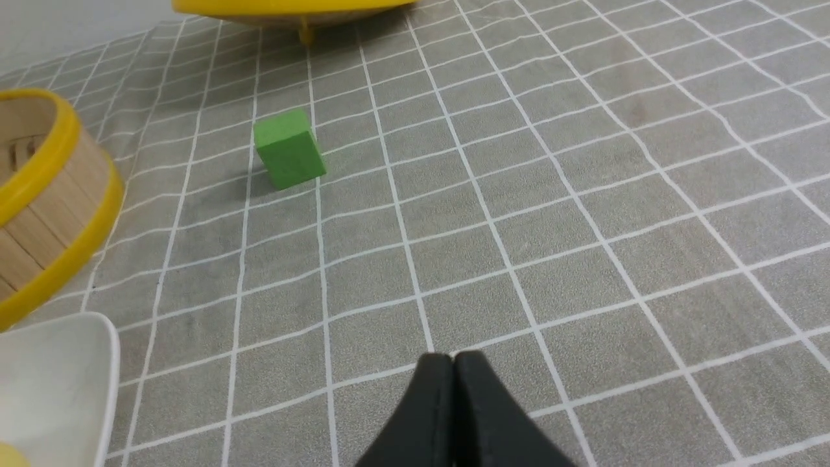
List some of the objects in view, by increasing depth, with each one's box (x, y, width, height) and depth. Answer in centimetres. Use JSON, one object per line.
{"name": "white tray", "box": [0, 313, 120, 154], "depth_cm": 29.9}
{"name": "wooden basket", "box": [0, 89, 123, 241], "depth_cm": 37.0}
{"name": "green block", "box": [254, 109, 72, 80], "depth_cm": 37.8}

